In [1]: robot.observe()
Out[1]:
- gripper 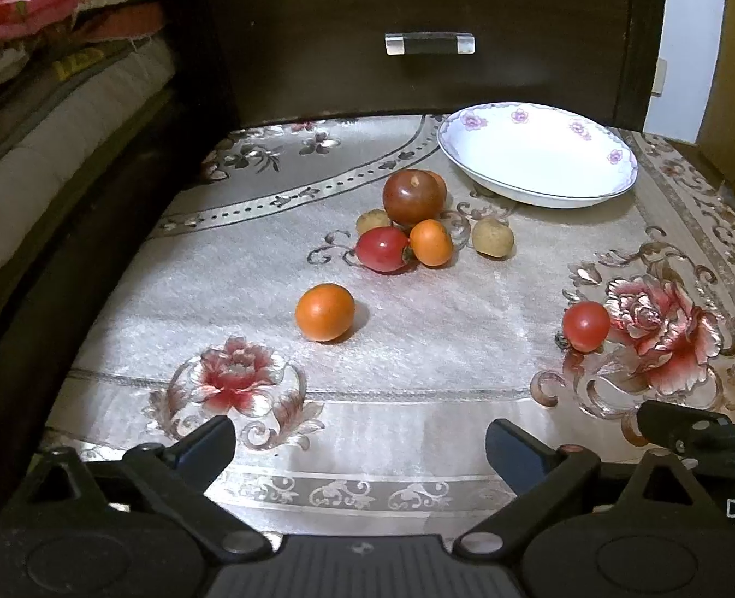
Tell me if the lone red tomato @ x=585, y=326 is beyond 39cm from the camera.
No
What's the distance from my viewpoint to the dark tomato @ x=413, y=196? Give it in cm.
Approximately 25.6cm
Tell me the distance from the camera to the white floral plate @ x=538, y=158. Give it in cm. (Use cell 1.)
Approximately 34.1cm
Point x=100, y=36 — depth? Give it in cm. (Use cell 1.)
Approximately 25.9cm
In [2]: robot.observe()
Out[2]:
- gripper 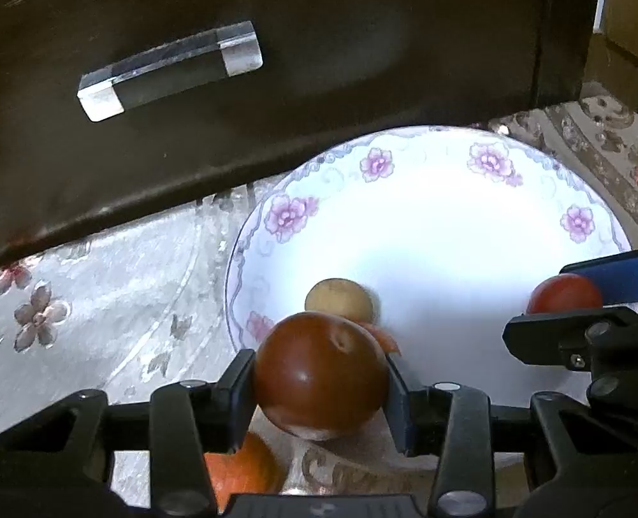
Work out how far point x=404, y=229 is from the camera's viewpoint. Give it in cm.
Approximately 23.7cm
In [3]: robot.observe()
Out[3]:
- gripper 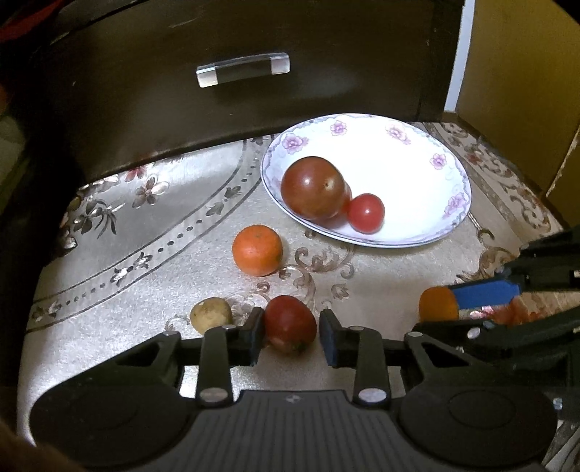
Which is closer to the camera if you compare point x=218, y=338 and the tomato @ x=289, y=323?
Point x=218, y=338
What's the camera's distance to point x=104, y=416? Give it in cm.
Approximately 4.3cm
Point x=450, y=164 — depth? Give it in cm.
Approximately 21.0cm
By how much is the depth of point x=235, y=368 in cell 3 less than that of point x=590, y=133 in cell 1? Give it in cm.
18.7cm
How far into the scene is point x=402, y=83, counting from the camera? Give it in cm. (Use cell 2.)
Approximately 25.8cm
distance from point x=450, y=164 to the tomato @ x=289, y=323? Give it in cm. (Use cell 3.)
Approximately 20.5cm
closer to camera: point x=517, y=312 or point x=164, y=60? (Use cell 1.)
Point x=517, y=312
